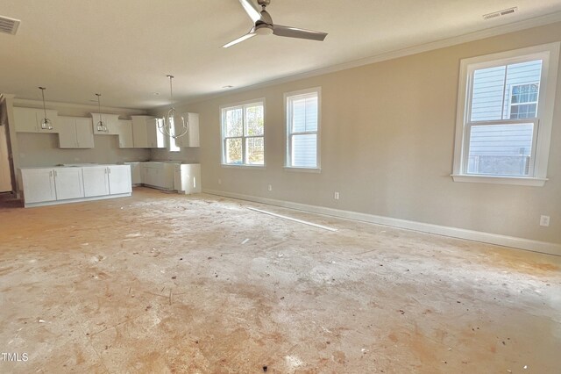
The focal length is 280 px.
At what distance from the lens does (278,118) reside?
19.3 feet

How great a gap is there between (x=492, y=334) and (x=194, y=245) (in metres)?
3.09

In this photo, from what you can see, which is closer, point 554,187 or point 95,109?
point 554,187

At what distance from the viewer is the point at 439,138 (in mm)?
3881

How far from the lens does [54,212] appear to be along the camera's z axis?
18.5ft

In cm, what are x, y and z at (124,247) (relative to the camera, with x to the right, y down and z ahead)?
(-198, 76, 354)

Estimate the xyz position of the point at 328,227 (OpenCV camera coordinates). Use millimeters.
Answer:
(753, 643, 4387)

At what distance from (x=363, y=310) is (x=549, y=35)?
3.64 meters

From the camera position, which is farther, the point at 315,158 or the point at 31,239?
the point at 315,158

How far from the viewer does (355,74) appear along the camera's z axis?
465 centimetres

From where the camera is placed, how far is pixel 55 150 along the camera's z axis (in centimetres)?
814

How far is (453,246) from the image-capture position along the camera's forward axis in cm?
352

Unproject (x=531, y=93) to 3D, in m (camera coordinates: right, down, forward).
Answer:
(2.93, -1.09, 3.24)

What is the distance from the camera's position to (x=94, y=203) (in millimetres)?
6570

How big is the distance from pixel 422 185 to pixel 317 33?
2.63 meters

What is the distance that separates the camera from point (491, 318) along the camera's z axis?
6.69ft

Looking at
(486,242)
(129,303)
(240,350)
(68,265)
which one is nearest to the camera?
(240,350)

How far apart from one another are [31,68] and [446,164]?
6.83 m

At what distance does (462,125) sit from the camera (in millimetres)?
3676

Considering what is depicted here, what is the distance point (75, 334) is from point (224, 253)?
64.8 inches

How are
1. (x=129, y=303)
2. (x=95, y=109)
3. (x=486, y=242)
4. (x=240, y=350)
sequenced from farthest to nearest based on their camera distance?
(x=95, y=109), (x=486, y=242), (x=129, y=303), (x=240, y=350)

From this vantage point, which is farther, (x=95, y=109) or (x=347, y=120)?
(x=95, y=109)

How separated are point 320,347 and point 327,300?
22.0 inches
